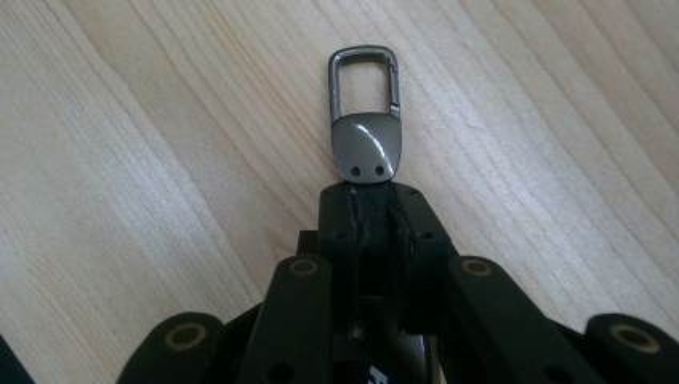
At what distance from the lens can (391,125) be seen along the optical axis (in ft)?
0.282

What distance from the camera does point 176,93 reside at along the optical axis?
115 millimetres

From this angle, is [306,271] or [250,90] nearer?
[306,271]

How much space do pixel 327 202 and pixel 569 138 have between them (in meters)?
0.080

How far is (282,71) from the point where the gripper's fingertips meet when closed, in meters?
0.053

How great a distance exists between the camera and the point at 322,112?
11.2cm

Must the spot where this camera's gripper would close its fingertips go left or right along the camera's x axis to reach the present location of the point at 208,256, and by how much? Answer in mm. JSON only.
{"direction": "left", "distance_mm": 52}

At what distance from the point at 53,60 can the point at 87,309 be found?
0.284 ft

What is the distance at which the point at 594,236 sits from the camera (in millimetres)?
108

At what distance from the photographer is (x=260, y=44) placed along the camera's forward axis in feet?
0.371

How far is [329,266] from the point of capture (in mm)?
70

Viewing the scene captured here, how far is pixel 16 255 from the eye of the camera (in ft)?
0.395

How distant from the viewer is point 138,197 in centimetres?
11.7

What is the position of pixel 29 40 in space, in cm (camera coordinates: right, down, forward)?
(-10.6, -5.2, 11.8)

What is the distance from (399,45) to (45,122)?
0.402ft

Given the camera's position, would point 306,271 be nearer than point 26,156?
Yes

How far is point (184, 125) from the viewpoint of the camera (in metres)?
0.116

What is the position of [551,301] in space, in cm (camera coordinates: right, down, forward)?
(6.7, 3.5, 10.9)

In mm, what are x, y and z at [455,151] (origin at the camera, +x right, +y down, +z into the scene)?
(37, -13, 110)

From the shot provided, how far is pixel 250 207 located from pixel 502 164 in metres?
0.082

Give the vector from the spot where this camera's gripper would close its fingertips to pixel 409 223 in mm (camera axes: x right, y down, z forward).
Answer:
(6, 0, -37)

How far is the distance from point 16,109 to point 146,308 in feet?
0.268

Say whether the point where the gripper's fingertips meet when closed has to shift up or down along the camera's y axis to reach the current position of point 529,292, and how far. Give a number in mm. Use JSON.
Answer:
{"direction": "down", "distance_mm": 25}

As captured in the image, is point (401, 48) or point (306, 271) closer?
point (306, 271)

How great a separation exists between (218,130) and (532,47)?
0.103 meters
